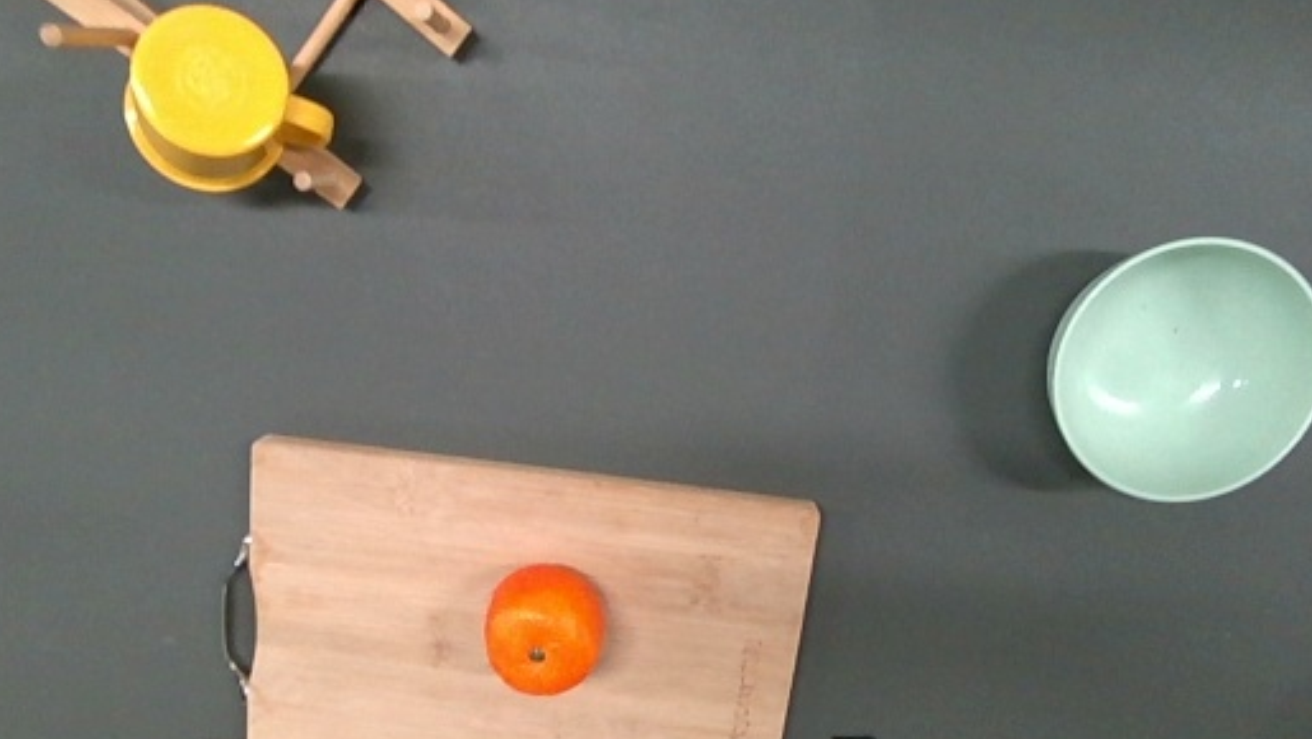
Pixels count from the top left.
### Could you tell me the width of the orange? In cm, please. Return JSON.
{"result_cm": 6.6}

### Find the distance between the orange and the camera. In cm, please. Return JSON.
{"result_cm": 52.9}

### What is the true 3D distance from the cutting board near 380,712 to the orange near 543,617? In cm, please. Return JSON.
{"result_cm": 15.3}

